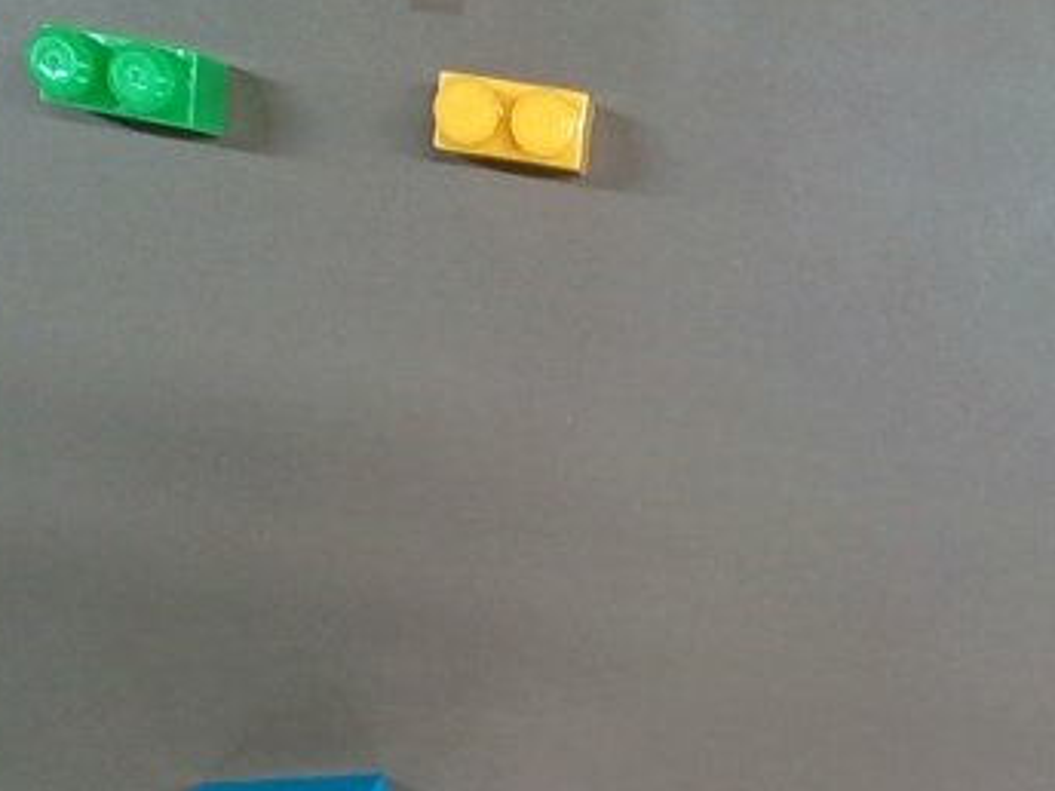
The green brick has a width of 3.4 cm.
